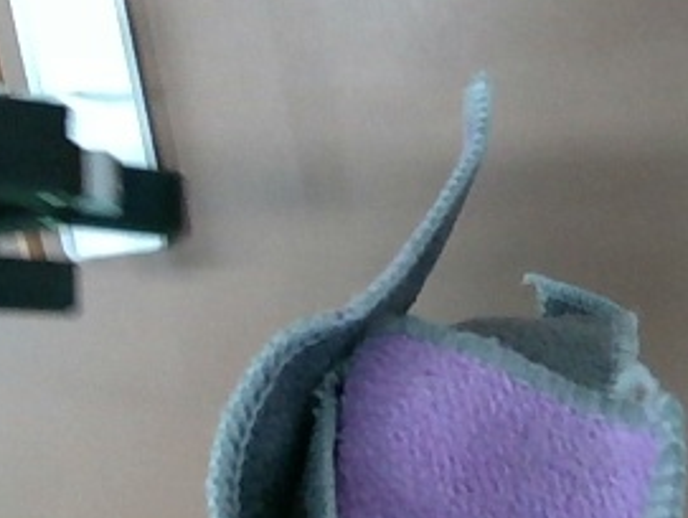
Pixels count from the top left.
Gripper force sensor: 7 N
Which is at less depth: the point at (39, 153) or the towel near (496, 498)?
It's the towel near (496, 498).
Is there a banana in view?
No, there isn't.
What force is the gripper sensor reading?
7 N
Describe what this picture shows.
A purple and grey cloth with stitched edges lies bunched up on a brownish surface, with dark gripper parts and a white object at the left edge.
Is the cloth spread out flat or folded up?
Folded up.
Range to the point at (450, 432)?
Looks like 5.3 inches.
